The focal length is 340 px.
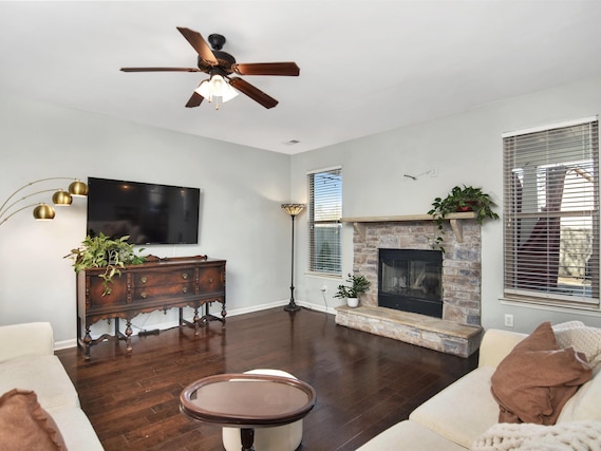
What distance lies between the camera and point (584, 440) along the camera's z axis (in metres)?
0.78

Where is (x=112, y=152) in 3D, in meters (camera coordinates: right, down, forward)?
(-2.29, -0.89, 4.16)

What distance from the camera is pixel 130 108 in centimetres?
383

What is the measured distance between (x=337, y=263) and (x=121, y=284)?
3.09 meters

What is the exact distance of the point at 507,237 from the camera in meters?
3.63

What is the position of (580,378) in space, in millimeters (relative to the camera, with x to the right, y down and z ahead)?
(1225, 670, 1481)

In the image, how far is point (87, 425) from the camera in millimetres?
1634

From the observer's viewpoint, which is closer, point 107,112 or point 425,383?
point 425,383

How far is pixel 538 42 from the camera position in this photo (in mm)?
2523

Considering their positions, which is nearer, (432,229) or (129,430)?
(129,430)

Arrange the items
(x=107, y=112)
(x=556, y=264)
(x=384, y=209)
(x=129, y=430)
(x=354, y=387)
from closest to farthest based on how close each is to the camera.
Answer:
(x=129, y=430) → (x=354, y=387) → (x=556, y=264) → (x=107, y=112) → (x=384, y=209)

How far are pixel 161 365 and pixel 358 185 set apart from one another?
3.45 meters

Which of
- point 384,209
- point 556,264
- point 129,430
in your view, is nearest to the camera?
point 129,430

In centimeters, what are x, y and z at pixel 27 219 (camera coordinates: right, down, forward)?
(-291, -7, 364)

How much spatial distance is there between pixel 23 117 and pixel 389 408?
14.7 ft

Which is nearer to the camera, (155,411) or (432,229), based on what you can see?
(155,411)

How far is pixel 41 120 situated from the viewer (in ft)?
12.1

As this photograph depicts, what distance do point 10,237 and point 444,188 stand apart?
4818 millimetres

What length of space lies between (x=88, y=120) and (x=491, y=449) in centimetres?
466

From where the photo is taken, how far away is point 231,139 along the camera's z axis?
513 cm

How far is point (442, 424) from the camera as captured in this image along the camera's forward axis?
1.56 metres

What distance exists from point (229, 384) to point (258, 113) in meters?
3.00

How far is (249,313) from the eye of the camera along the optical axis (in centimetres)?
537
